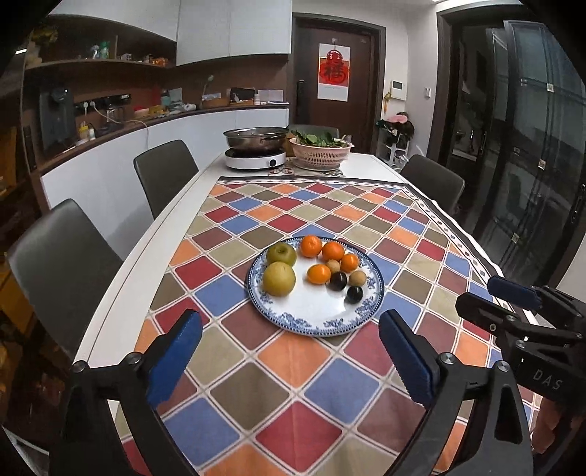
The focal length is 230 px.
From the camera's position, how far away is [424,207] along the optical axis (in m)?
0.63

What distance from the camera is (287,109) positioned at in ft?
5.52

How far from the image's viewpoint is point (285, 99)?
1.81m

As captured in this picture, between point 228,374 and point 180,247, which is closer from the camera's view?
point 228,374

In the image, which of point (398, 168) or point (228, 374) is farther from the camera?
point (398, 168)

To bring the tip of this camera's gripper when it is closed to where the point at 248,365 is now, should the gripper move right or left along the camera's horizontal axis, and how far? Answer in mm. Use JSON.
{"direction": "left", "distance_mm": 51}

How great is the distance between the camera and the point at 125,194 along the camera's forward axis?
92.4 centimetres

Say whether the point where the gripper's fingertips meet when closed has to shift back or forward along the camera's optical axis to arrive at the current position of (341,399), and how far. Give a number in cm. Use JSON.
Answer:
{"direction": "forward", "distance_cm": 8.0}

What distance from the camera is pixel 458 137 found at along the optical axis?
1637 millimetres

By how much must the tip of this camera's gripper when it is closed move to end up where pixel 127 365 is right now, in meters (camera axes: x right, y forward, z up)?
(-0.062, -0.070, -0.010)

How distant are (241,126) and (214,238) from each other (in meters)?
1.68

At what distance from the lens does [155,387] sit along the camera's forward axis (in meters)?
0.06

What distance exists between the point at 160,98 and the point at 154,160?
1649mm

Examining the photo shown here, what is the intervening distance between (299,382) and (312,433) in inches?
2.60

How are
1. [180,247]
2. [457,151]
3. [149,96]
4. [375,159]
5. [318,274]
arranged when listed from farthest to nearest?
[457,151]
[149,96]
[375,159]
[180,247]
[318,274]

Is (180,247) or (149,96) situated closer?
(180,247)

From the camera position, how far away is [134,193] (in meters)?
1.00

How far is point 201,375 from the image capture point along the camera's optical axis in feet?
0.74

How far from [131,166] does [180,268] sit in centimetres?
99.3

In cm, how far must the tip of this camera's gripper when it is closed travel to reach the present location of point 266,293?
20.5

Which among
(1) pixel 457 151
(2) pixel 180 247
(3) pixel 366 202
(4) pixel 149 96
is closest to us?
(2) pixel 180 247

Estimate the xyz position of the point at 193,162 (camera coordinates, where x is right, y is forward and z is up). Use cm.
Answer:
(-47.0, 96.0, 42.0)

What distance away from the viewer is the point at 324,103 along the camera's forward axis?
202.2 cm

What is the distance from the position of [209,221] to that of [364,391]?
0.47 m

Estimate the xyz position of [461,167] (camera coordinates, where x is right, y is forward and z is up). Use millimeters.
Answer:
(1663, 1618, 796)

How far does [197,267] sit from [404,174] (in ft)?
3.09

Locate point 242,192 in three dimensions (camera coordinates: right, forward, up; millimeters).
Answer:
(-143, 649, 168)
